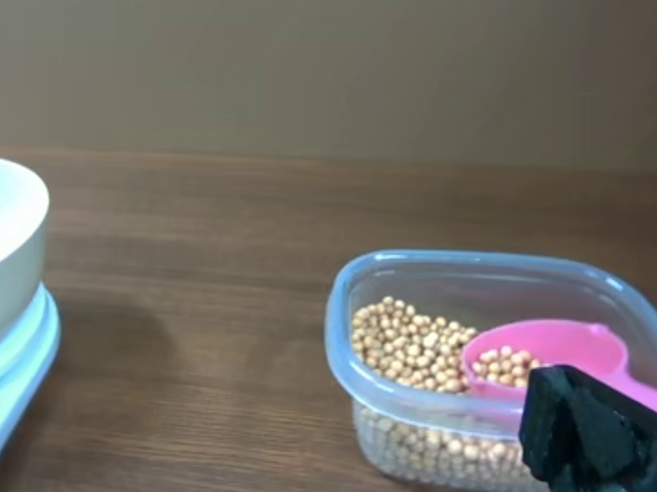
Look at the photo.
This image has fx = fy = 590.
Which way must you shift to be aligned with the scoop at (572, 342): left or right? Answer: Right
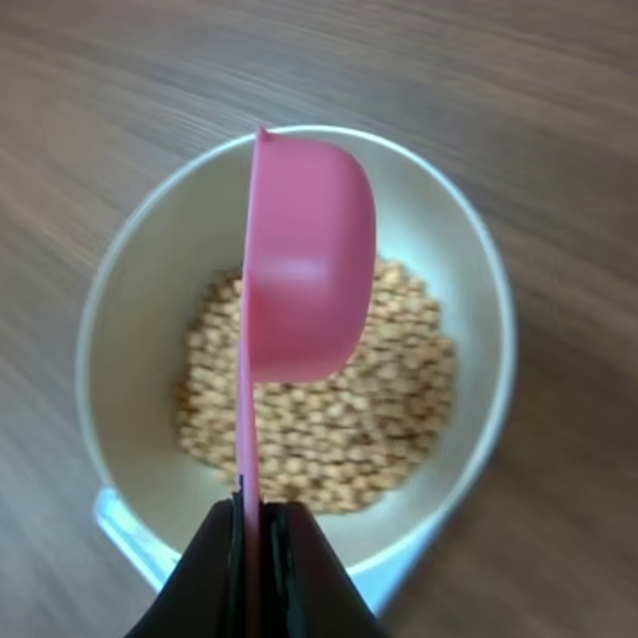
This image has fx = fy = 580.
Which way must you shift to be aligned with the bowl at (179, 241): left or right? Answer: Left
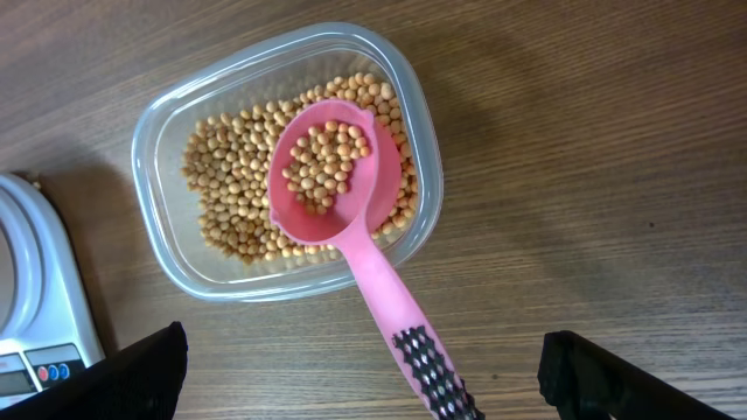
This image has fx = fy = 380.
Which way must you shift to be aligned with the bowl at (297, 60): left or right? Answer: Left
